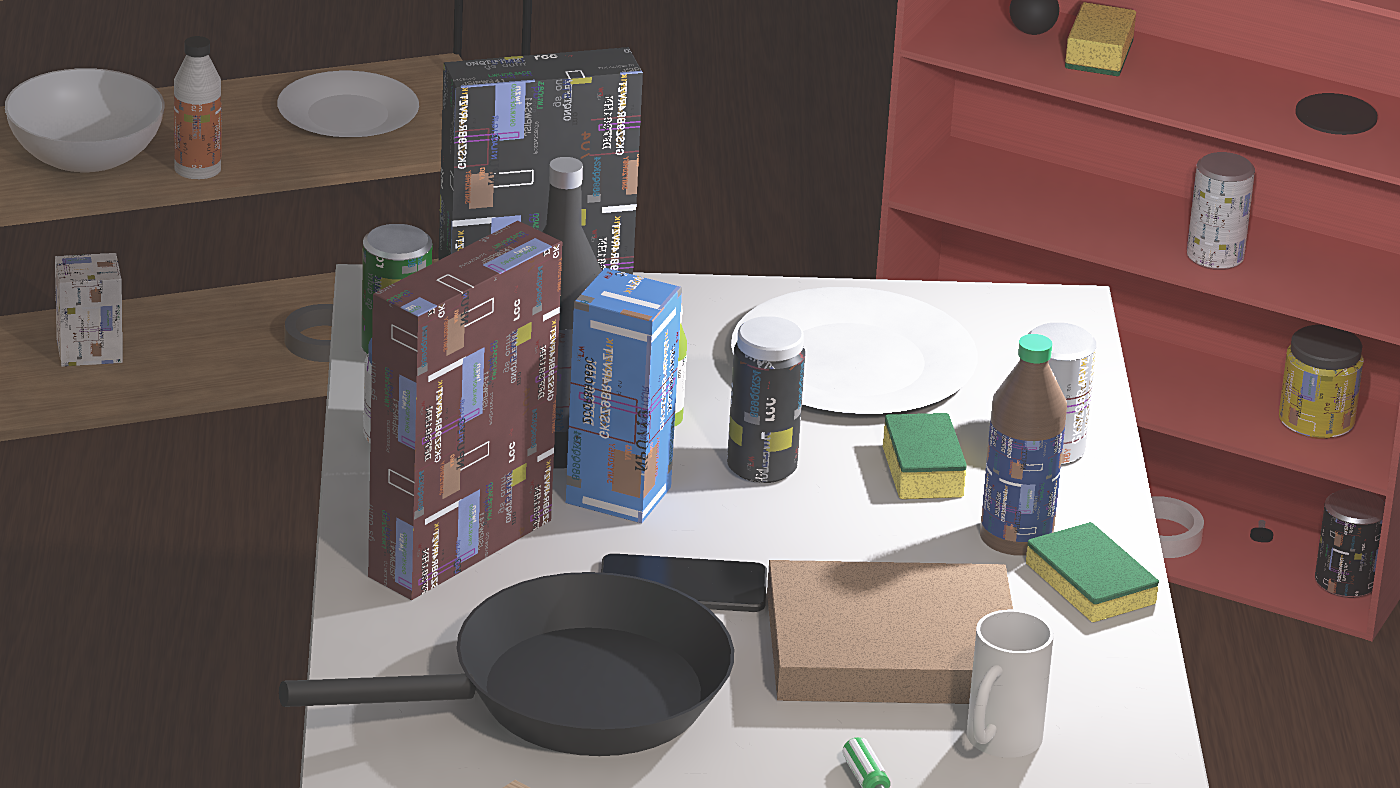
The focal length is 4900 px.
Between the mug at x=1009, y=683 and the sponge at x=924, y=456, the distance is 0.4m.
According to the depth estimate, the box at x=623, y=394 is 4.4m from the camera.
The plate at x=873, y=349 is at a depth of 4.8m.
